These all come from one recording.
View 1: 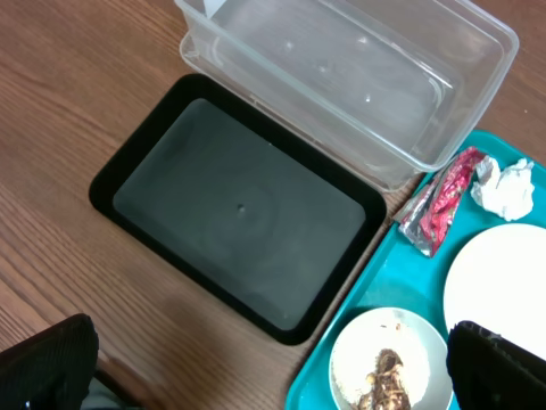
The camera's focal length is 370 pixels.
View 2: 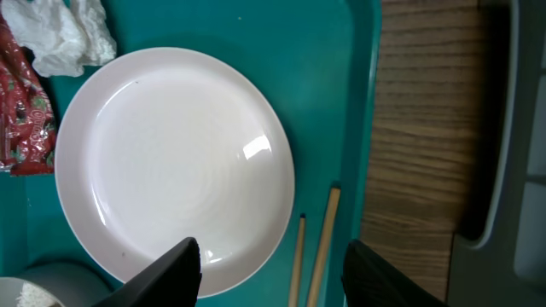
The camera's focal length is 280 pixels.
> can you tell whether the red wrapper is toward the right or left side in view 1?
right
